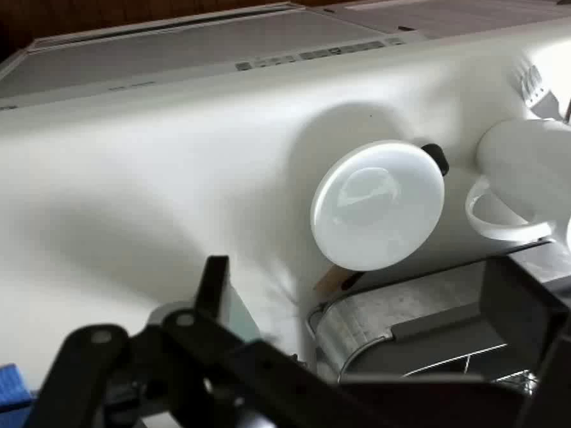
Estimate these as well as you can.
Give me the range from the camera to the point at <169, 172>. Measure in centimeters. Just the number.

41.8

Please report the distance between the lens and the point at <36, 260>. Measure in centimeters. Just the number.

41.8

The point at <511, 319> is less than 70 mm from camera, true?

nope

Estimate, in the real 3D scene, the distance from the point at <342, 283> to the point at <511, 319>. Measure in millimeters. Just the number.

385

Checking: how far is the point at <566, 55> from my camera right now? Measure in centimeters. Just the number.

47.3

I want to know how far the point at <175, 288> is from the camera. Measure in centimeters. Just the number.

47.5

